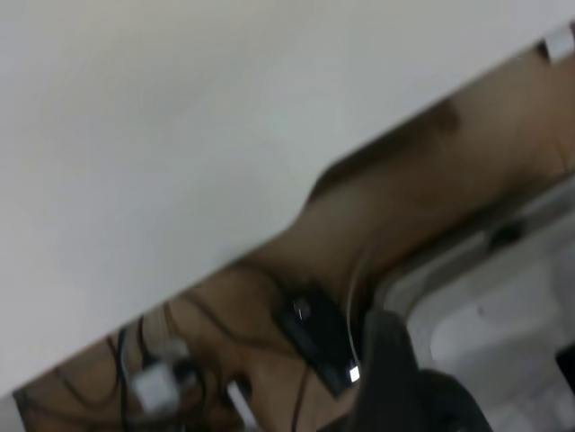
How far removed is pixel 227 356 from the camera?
1.178 meters

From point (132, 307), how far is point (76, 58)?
190mm

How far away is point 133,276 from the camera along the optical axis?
1.376 feet

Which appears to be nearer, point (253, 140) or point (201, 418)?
point (253, 140)

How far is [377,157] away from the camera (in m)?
1.227

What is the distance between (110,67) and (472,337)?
57.4cm

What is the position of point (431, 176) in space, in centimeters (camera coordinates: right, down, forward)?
(31.3, -10.4, 125.0)

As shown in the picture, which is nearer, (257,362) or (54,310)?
(54,310)

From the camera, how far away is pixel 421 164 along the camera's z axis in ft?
4.092

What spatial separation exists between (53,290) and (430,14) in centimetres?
35.2

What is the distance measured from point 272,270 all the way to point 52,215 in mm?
790

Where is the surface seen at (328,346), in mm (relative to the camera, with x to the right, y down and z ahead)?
(76, 272, 1206)

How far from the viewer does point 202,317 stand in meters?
1.175

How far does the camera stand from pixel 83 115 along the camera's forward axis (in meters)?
0.414

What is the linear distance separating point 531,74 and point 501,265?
72.8 centimetres

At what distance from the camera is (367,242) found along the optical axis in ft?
3.989

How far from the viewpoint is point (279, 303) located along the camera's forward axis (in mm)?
1186

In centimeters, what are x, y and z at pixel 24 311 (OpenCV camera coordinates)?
(-20.2, 6.7, 41.8)

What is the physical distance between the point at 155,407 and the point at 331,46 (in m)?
0.970

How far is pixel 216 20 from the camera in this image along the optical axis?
0.414 meters

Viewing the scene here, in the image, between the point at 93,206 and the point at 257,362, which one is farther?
the point at 257,362
